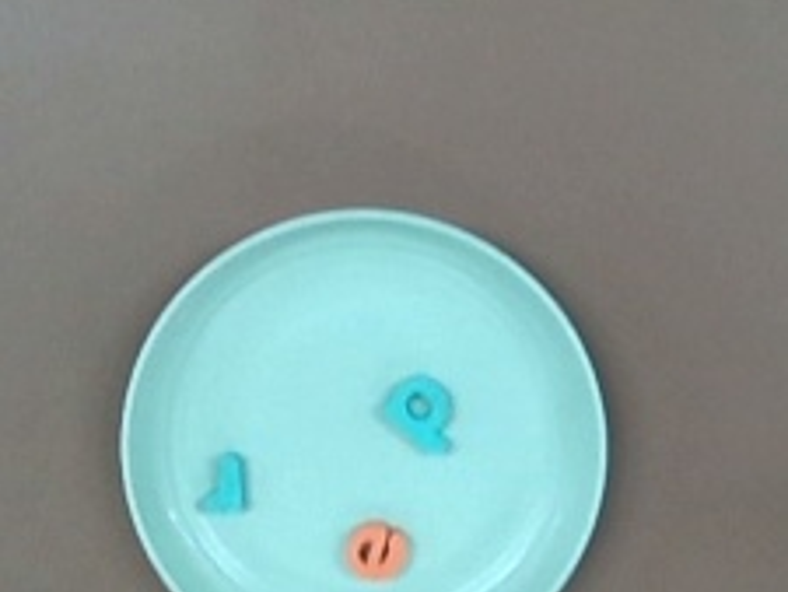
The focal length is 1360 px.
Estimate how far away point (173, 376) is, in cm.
56.2
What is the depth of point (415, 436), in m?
0.57
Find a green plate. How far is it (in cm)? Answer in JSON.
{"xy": [513, 310], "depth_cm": 55.7}
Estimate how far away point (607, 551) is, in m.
0.58
